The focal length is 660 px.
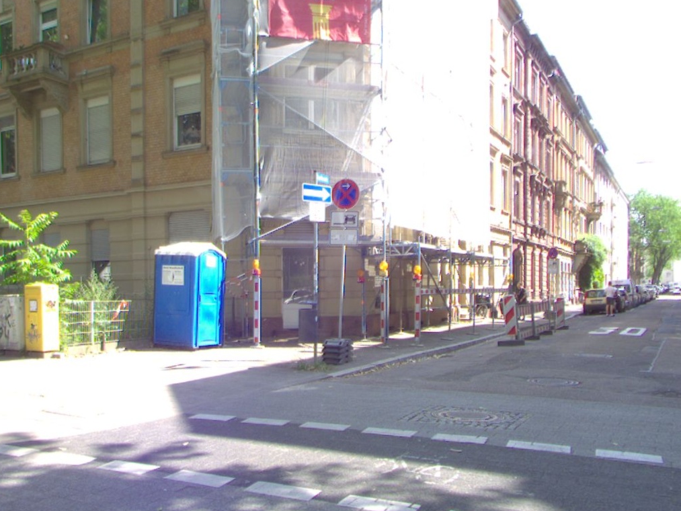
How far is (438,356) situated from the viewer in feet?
53.1

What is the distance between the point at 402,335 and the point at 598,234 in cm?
6200

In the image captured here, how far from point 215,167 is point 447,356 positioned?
725 centimetres

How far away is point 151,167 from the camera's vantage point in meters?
19.0

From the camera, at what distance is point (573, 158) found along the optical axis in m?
57.3

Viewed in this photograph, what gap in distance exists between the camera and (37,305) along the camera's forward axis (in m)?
11.8

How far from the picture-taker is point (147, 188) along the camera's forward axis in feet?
61.7

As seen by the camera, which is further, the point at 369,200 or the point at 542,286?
the point at 542,286

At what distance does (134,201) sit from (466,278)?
15.1m

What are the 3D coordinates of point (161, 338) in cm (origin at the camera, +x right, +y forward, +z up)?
(-397, 1417, -176)

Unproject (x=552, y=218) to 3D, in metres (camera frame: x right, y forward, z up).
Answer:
(14.68, 48.39, 2.43)

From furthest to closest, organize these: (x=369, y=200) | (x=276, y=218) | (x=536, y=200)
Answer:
(x=536, y=200) → (x=276, y=218) → (x=369, y=200)

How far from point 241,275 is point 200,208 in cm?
229

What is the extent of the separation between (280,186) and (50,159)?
9.46 m

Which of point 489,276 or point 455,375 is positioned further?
point 489,276

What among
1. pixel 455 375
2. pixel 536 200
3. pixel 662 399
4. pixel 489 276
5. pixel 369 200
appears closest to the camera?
pixel 662 399

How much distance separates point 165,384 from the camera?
9.66 m

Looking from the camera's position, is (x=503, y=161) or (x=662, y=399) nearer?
(x=662, y=399)

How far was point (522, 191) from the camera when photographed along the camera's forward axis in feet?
129

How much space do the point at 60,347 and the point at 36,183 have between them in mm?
11239

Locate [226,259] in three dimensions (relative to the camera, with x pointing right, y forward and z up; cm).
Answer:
(-262, 1484, -7)

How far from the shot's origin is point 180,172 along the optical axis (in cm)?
1851

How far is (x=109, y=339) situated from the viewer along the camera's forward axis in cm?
1376
